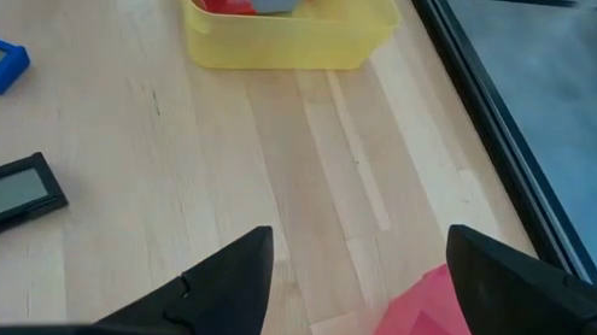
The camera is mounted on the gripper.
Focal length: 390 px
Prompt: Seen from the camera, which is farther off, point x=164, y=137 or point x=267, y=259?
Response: point x=164, y=137

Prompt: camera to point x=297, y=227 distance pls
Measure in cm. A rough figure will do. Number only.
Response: 30

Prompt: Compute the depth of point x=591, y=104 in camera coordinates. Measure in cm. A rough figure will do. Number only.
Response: 207

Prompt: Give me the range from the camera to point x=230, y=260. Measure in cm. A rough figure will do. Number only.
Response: 8

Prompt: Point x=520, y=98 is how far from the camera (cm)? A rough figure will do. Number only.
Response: 189

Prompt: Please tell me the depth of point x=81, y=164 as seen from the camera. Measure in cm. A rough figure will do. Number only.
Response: 28

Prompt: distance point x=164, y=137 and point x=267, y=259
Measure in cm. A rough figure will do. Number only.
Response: 23

